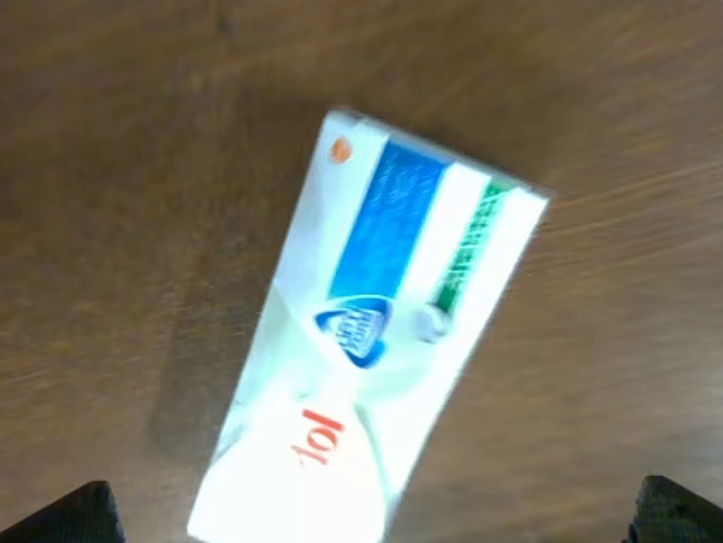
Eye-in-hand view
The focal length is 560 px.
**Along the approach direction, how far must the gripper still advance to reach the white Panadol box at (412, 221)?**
4.8 centimeters

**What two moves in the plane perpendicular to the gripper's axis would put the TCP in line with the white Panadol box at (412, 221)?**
0.7 centimeters right / 3.6 centimeters up

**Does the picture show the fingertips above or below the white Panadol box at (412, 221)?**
below

